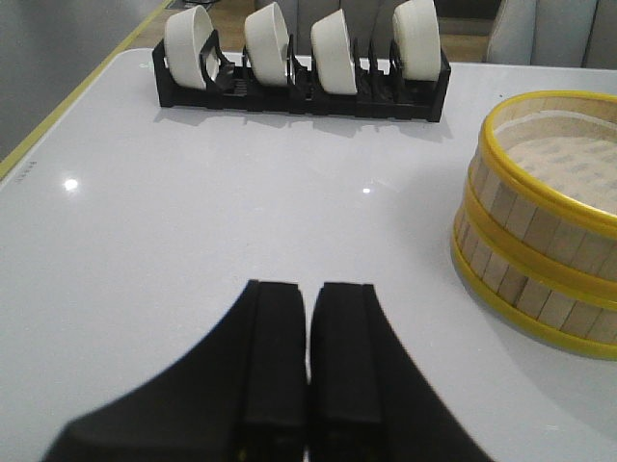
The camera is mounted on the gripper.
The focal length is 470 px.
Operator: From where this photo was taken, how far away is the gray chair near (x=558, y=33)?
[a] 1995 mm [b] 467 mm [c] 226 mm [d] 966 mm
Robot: d
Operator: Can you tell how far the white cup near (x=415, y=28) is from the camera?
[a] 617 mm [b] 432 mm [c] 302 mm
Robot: a
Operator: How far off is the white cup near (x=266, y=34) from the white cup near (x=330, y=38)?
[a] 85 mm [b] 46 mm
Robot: a
